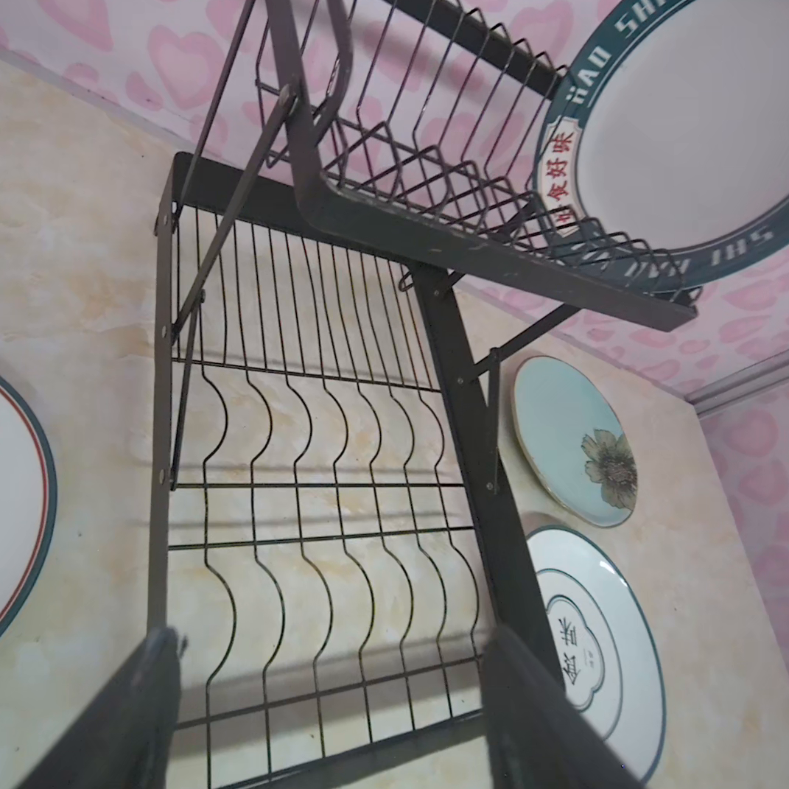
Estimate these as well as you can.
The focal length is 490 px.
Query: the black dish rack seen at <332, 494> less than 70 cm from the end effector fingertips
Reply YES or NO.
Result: YES
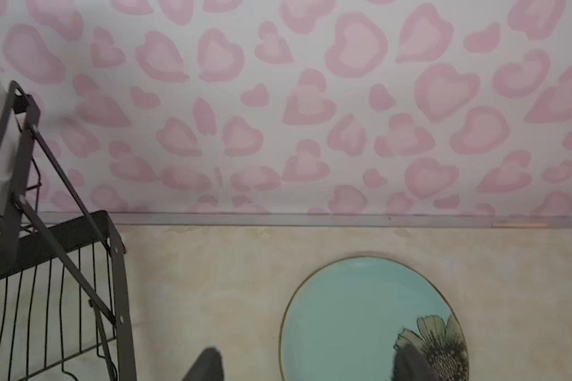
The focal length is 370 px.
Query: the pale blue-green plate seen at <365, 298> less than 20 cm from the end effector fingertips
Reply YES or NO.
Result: NO
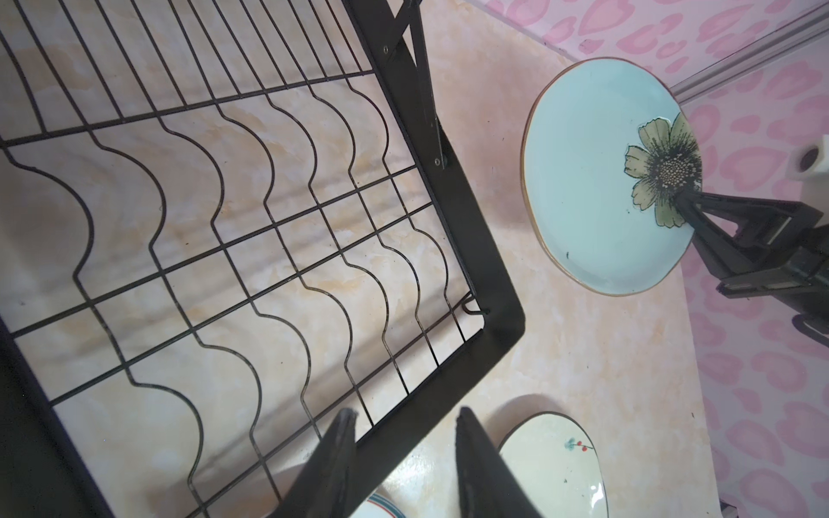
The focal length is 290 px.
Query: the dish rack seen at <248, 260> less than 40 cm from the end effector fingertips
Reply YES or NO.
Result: YES
